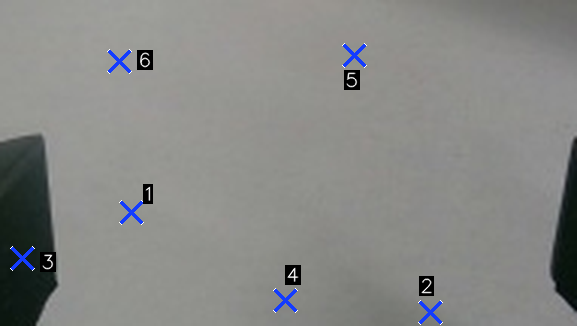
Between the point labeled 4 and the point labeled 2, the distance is 0.030 m.
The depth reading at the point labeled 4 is 0.142 m.
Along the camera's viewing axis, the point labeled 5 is 0.176 m out.
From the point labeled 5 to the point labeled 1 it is 0.071 m.
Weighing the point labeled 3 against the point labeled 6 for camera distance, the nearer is the point labeled 3.
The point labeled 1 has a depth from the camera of 0.154 m.
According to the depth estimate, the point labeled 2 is 0.140 m from the camera.
